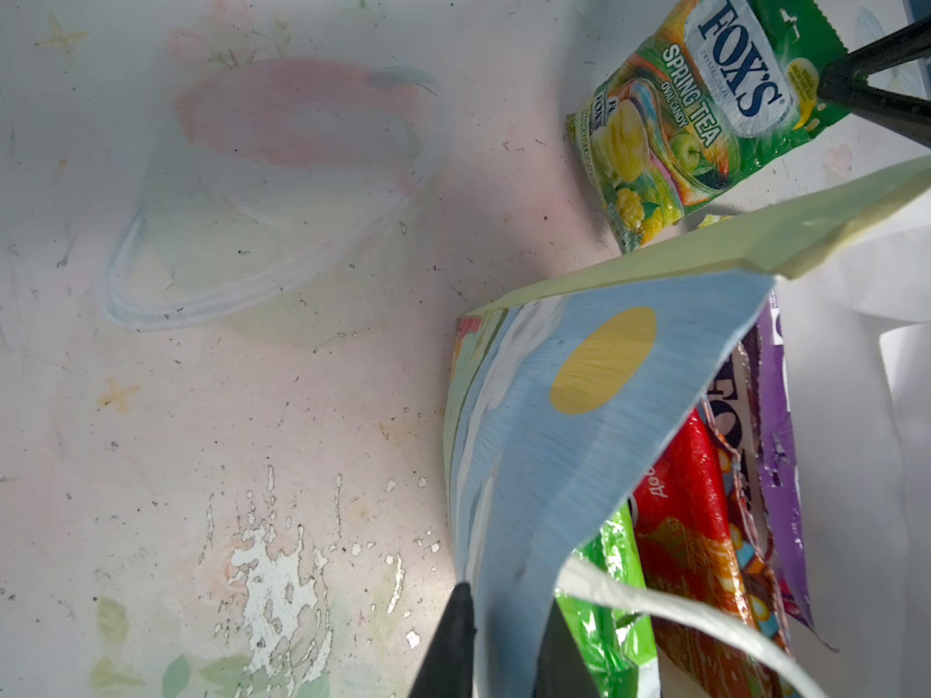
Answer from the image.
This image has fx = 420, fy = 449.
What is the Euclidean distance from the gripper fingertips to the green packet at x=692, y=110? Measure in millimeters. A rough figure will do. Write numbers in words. two hundred seventy-five millimetres
